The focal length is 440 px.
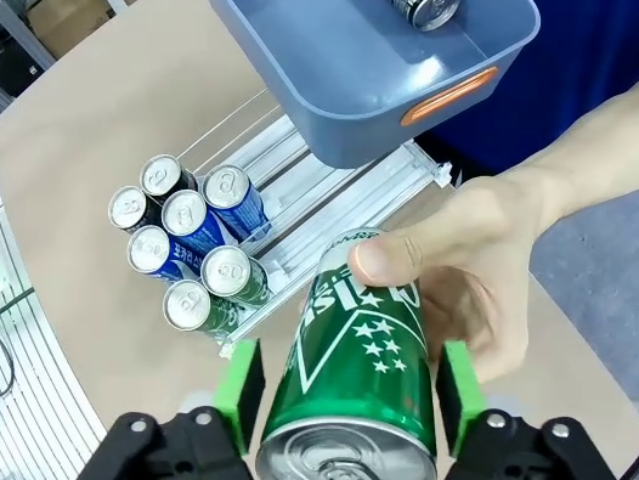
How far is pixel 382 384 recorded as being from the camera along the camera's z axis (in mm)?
114

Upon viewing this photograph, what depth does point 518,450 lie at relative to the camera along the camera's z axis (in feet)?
0.298

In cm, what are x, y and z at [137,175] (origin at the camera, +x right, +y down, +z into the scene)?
(-28.1, -9.9, 63.3)

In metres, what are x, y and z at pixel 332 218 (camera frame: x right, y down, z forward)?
(0.017, -0.029, 0.578)

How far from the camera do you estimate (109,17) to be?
1617mm

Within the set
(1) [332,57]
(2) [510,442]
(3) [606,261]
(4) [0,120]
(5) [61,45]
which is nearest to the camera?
(2) [510,442]

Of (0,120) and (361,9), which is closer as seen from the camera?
(361,9)

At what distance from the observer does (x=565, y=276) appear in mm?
1406

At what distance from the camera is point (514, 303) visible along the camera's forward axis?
0.672 ft

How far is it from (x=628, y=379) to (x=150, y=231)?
1648 mm

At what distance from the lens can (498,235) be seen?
204mm

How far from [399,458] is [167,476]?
6.1cm

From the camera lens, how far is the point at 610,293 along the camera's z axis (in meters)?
1.374

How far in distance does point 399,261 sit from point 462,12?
0.281 metres

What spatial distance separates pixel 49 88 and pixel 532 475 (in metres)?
0.926

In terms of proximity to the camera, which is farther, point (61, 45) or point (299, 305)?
point (61, 45)

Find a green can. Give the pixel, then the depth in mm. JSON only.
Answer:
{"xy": [356, 349], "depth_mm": 127}

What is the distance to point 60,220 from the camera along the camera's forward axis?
0.629 m
